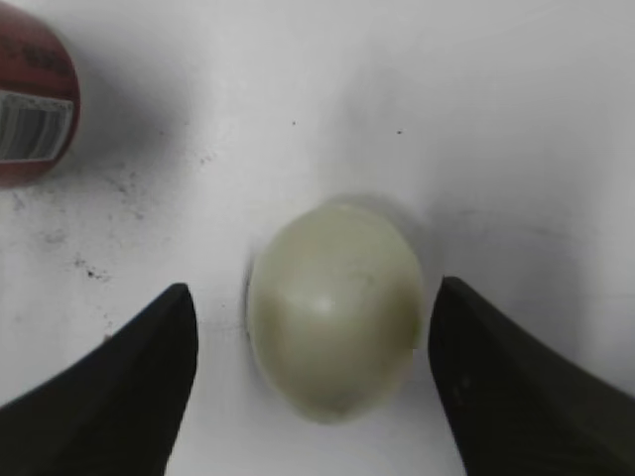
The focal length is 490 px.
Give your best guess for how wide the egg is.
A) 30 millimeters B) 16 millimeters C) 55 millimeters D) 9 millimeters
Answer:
C
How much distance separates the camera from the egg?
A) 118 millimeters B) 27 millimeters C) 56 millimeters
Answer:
A
